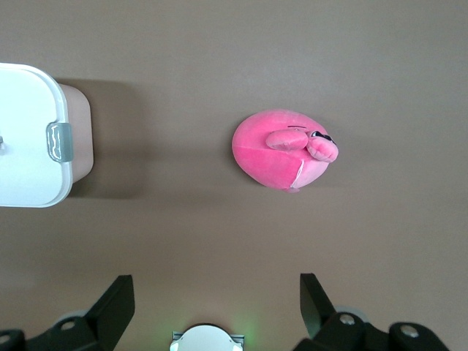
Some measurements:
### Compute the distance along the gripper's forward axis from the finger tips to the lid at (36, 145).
roughly 312 millimetres

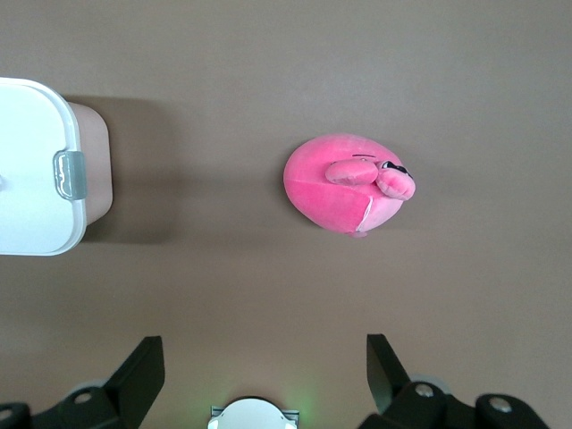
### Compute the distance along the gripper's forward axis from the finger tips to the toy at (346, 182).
roughly 271 millimetres

